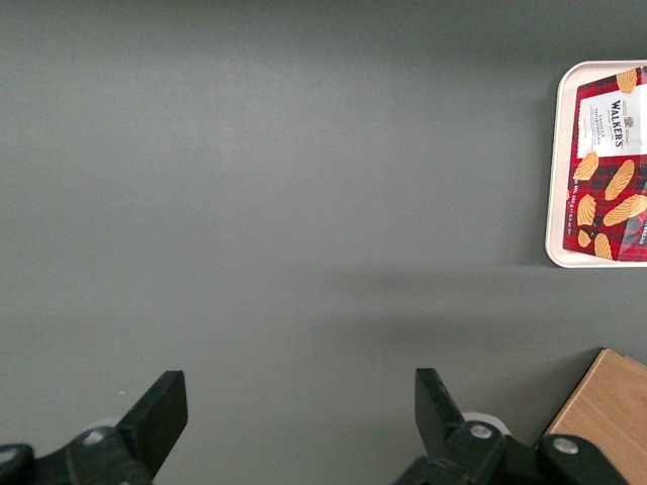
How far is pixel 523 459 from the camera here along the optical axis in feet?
0.325

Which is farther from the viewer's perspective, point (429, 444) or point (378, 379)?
point (378, 379)

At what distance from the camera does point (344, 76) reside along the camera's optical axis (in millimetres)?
503

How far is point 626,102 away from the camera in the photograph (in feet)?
1.412

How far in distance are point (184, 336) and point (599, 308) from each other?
23.45 inches

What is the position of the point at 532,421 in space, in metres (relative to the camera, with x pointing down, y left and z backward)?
(0.261, -0.308, -0.583)

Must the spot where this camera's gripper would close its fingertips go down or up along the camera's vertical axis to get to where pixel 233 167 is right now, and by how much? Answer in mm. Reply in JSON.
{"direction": "up", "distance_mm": 160}

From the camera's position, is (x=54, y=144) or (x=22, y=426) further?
(x=22, y=426)

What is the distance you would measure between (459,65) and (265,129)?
0.263m

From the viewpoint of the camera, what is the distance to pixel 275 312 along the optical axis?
55.9 centimetres

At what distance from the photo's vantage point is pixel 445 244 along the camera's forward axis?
0.539m

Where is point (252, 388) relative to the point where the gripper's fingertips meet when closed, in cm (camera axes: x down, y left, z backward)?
(15.6, 9.8, -41.6)

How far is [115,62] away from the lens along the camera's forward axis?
503 millimetres

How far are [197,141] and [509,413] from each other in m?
0.593

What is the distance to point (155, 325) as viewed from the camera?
564 millimetres

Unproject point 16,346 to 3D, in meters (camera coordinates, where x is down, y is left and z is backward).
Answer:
(0.144, 0.454, -0.571)

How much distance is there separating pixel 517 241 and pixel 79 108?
614 mm

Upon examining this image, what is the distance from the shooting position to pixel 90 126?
0.516 metres

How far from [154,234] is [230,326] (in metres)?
0.167

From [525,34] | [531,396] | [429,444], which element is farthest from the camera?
[531,396]

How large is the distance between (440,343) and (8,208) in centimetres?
63.1

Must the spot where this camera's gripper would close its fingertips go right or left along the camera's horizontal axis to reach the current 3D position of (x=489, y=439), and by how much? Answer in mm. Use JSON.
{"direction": "right", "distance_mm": 54}

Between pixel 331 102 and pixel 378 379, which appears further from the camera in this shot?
pixel 378 379

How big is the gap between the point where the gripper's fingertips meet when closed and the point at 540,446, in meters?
0.093

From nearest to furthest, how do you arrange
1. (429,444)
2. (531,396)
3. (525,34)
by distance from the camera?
(429,444)
(525,34)
(531,396)

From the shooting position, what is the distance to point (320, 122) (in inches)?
20.20

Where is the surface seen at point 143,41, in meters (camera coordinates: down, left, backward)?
(-0.263, 0.234, -0.498)
